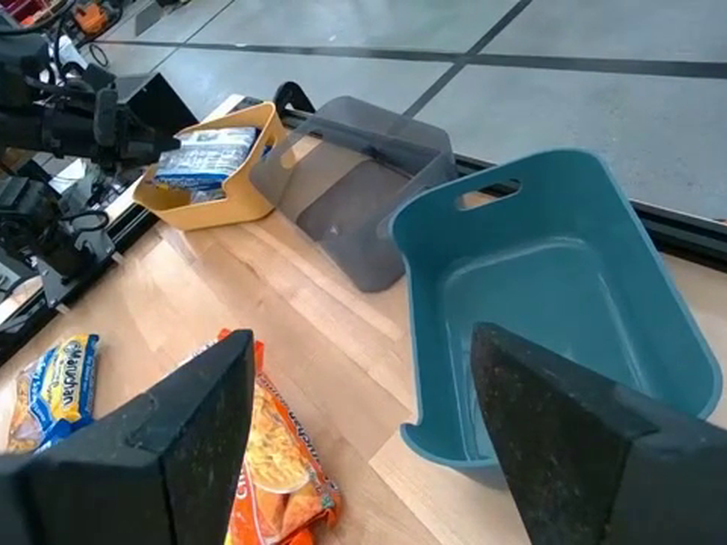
What two moves in the plane normal to the approach direction would put the TCP in line with the orange-yellow Maruchan packet located at [287, 498]?

Left: 2.6 centimeters and down: 19.5 centimeters.

how far forward must the claw go to be level with the orange-yellow Maruchan packet located at [287, 498]

15.3 centimeters.

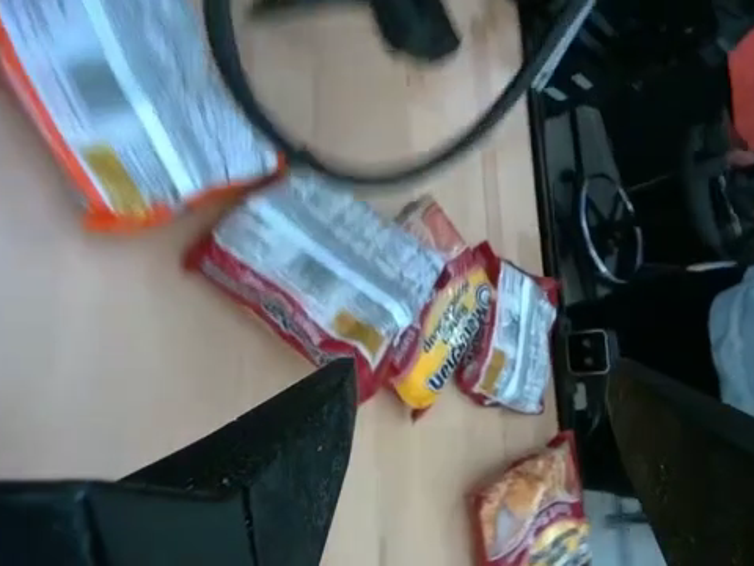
What two moves in the plane normal to the approach direction would put the TCP in line with the orange-yellow Maruchan packet located at [102, 63]?

Left: 16.9 centimeters and up: 7.4 centimeters.

how far forward must the claw go to be level with the orange-yellow Maruchan packet located at [102, 63]

16.6 centimeters.

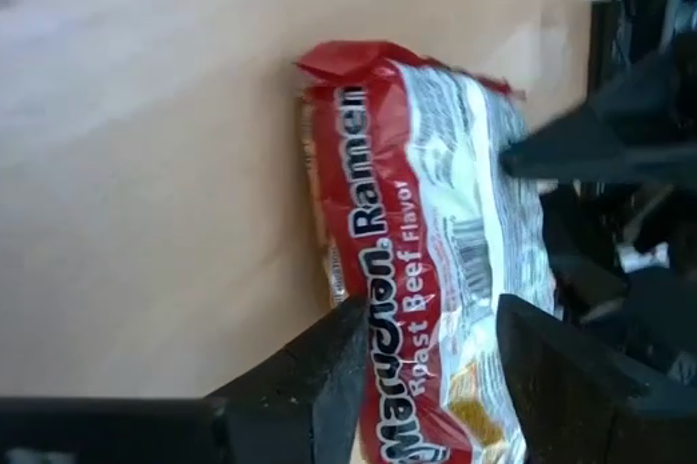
What two moves in the plane normal to the approach direction would put the TCP in line with the red-silver Maruchan packet located at [430, 222]?

Left: 0.0 centimeters and up: 2.1 centimeters.

how far forward must the claw go to be level with the red-silver Maruchan packet located at [430, 222]

0.9 centimeters.

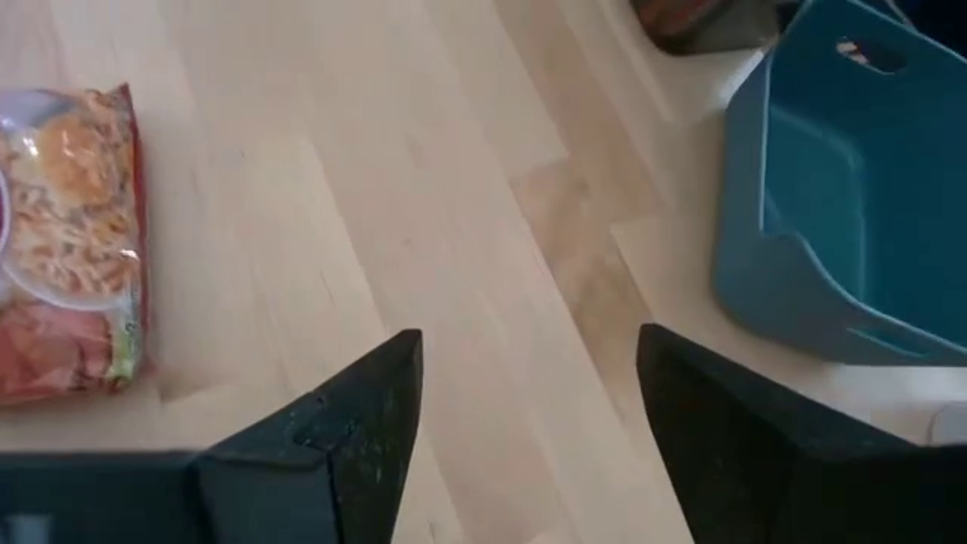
What two moves in the plane normal to the approach direction would put the TCP in line with the packet located at [71, 189]?

Left: 16.4 centimeters and up: 2.1 centimeters.

how far forward must the claw go to be level with the packet located at [71, 189]

8.5 centimeters.

